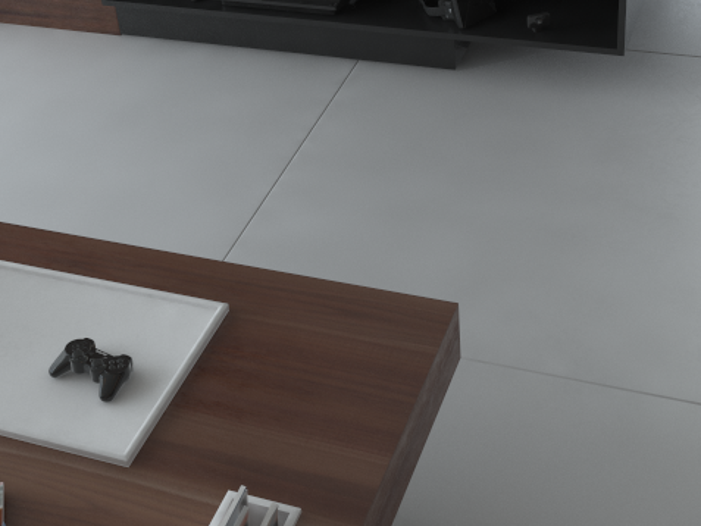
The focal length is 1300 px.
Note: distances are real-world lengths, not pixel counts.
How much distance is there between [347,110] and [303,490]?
4.68ft

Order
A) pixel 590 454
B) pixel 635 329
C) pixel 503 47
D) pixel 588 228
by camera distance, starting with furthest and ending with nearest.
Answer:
pixel 503 47 → pixel 588 228 → pixel 635 329 → pixel 590 454

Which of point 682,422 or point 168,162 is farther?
point 168,162

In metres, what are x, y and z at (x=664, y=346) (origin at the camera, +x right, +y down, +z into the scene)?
(0.51, 0.13, 2.20)

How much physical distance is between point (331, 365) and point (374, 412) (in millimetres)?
104

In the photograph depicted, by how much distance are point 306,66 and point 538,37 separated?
1.83ft

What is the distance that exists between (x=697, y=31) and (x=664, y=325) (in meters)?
1.03

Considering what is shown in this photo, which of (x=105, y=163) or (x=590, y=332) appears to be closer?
(x=590, y=332)

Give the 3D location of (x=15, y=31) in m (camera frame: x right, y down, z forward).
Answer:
(-0.87, -0.60, 3.27)

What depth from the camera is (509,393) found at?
214 centimetres

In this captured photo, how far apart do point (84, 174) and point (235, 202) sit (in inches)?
14.2

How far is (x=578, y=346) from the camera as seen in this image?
2210mm

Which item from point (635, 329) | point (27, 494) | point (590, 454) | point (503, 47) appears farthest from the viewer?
point (503, 47)

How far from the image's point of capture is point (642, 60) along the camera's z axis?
2914 mm

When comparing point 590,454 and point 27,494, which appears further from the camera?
point 590,454

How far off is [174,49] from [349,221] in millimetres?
860

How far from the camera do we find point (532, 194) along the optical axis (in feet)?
8.37

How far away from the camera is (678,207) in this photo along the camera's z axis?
2.48 meters

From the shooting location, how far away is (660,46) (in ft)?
9.71

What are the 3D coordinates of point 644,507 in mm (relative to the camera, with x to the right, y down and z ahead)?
(419, 347, 1939)

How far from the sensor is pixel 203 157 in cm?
274

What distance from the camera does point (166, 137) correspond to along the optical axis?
2.81m

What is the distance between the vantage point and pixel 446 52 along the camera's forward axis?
2.91m
